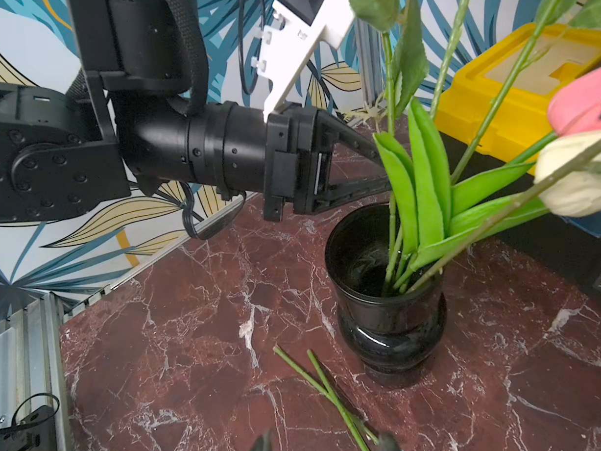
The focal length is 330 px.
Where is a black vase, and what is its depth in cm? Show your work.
Position in the image: (393, 329)
Endpoints: (335, 227), (428, 357)
Apparent span = sqrt((428 - 335)^2 + (357 - 227)^2) = 160 px
Physical span: about 14.0 cm
Distance from the camera = focal length * physical span / apparent span = 330 * 14.0 / 160 = 28.9 cm
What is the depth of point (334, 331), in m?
0.42
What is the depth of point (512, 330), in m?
0.37
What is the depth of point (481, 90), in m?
0.34
